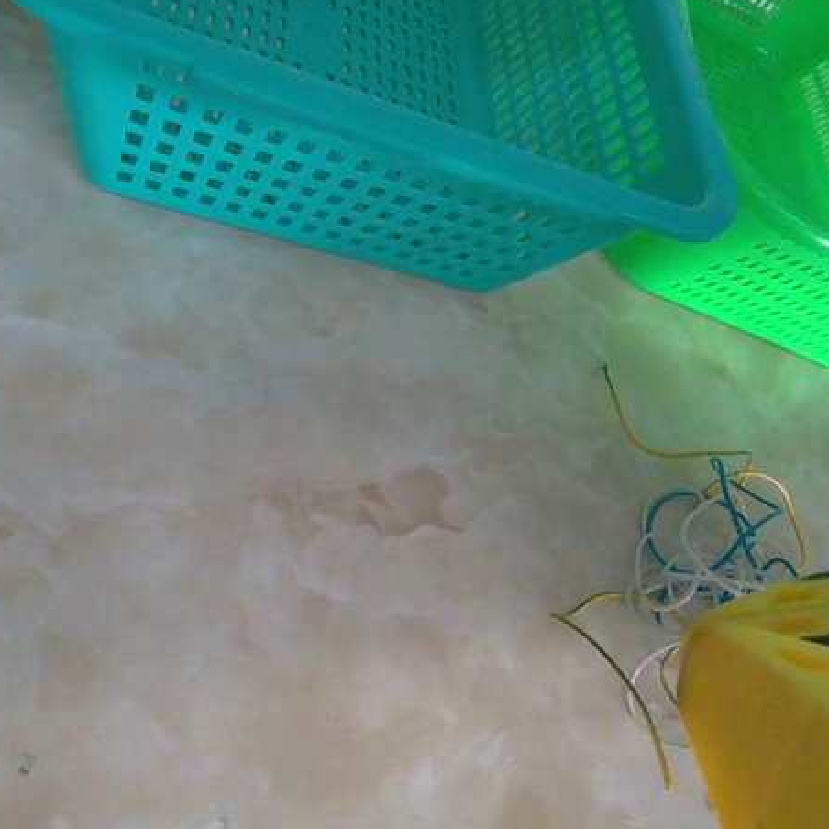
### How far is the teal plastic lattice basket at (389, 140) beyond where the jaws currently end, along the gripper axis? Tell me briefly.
14.7 cm more.

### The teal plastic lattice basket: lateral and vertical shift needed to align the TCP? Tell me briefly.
Just 2.0 cm right and 4.7 cm up.

